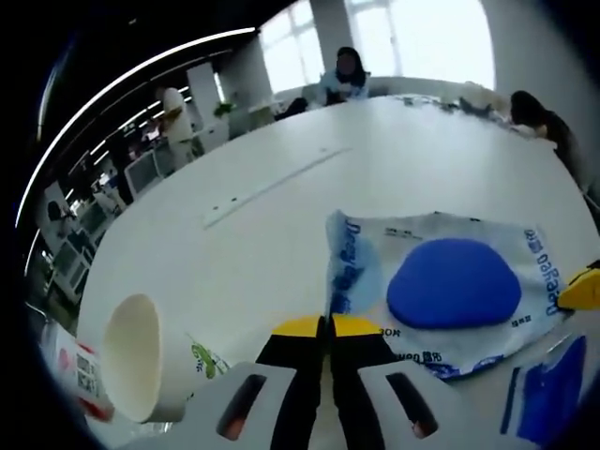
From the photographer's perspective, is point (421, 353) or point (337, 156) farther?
point (337, 156)

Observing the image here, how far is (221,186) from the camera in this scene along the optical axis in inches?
13.94

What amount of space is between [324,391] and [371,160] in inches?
12.44

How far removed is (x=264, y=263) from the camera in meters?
0.18

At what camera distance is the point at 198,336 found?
132 mm

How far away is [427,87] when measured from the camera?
1525 mm

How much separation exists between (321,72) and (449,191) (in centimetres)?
325.8

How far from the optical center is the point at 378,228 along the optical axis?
165 mm

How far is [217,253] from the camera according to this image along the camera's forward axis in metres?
0.21

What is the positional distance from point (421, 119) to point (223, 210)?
24.81 inches

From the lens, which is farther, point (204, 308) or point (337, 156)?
point (337, 156)

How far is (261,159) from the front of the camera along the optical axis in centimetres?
41.4

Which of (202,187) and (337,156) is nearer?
(337,156)

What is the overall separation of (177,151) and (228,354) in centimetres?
228.2

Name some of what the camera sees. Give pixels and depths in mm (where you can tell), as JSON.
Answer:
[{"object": "windows", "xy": [375, 37]}, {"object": "white table", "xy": [309, 187], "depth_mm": 274}]

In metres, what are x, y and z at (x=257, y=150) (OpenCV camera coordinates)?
(-0.168, -0.216, 0.483)

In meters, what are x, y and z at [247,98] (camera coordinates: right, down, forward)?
(-1.810, -3.307, 3.938)

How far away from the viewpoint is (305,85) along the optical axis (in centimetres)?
275.9
